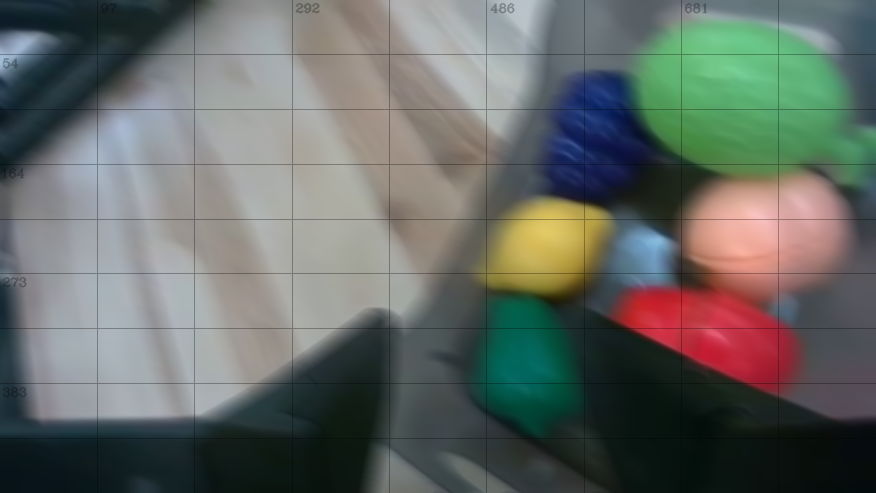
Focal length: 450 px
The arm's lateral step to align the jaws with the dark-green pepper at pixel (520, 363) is 2.2 centimetres to the right.
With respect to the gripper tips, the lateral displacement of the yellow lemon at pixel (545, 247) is 3.5 centimetres to the right.
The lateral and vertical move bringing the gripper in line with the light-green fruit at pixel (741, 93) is 9.0 centimetres to the right and 5.2 centimetres up.
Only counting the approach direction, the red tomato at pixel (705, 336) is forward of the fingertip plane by 3.6 centimetres.
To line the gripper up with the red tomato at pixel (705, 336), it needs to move 8.1 centimetres to the right.
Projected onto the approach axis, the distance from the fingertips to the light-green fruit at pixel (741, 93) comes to 5.9 centimetres.
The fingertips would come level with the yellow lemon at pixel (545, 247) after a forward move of 8.3 centimetres.
